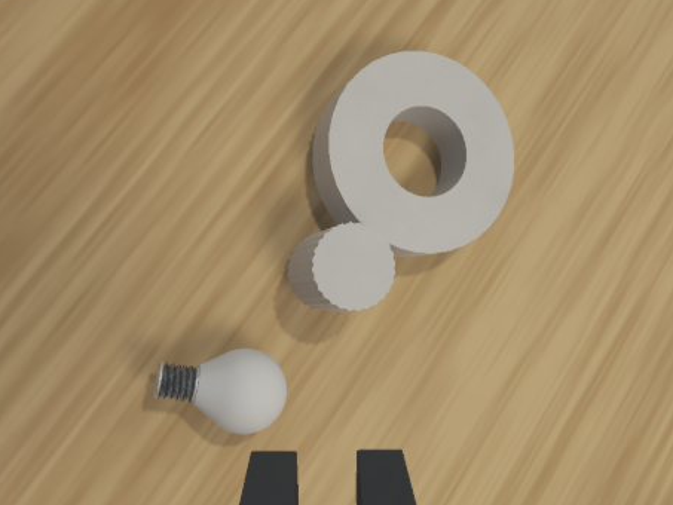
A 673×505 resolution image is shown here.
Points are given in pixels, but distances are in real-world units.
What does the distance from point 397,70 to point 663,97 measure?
136 mm

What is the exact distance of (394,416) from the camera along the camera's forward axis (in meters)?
0.238

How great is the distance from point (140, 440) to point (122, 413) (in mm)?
10

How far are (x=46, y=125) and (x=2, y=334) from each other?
67mm

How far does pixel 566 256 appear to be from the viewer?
26.8 cm

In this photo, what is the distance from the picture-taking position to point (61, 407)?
202 millimetres

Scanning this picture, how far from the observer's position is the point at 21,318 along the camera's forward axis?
200 mm

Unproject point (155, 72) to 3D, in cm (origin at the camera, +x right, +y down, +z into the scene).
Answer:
(-6.1, -6.1, 22.0)

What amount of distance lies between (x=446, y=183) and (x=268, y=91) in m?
0.072

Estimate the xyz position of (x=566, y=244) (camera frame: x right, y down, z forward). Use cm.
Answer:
(9.3, -0.3, 26.8)

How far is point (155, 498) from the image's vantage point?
209 mm

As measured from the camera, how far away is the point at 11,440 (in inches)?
7.74

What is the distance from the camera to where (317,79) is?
23.9 cm

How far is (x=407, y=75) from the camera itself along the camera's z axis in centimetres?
22.9
